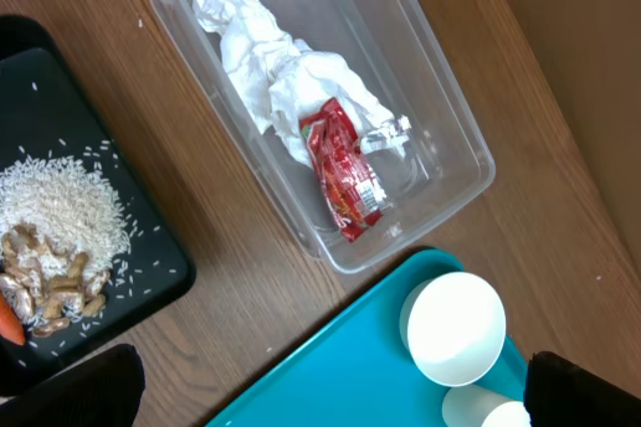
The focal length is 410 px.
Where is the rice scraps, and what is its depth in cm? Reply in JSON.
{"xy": [55, 205], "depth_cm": 35.4}
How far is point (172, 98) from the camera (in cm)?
39.3
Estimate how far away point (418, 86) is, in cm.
41.4
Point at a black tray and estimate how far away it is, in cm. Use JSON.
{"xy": [148, 267], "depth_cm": 38.2}
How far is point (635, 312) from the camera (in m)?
0.567
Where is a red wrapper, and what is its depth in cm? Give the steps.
Location: (344, 174)
Edges: (318, 110), (367, 226)
Size in the image = sqrt((367 - 318)**2 + (226 - 110)**2) = 126 px
Actual size ~ 12.6 cm
Depth = focal length * actual size / size in the image = 410 * 12.6 / 126 = 41.0 cm
